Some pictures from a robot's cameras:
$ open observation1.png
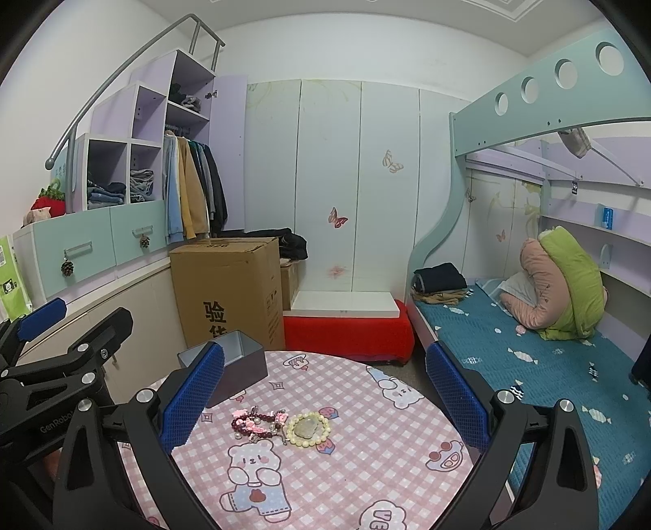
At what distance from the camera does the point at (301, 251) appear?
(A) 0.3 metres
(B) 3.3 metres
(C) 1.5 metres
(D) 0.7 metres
(C) 1.5 metres
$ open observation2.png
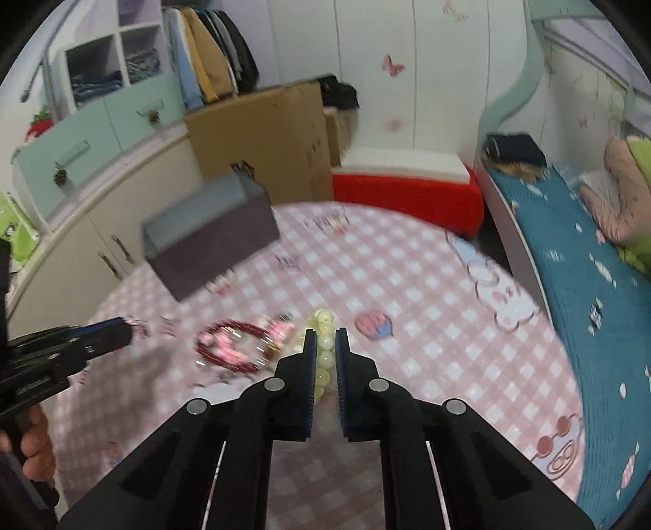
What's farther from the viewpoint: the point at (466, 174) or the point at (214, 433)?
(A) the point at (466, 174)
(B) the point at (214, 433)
(A) the point at (466, 174)
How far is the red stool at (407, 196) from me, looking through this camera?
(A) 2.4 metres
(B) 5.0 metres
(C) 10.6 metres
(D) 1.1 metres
(D) 1.1 metres
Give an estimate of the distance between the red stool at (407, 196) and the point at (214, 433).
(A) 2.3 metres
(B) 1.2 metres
(B) 1.2 metres
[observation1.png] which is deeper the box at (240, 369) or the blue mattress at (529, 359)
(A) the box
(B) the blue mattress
(B) the blue mattress
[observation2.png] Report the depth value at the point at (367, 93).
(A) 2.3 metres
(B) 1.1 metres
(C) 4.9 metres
(B) 1.1 metres
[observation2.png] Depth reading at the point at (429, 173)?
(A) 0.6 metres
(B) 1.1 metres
(B) 1.1 metres
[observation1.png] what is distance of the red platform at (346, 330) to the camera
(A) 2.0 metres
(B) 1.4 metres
(B) 1.4 metres
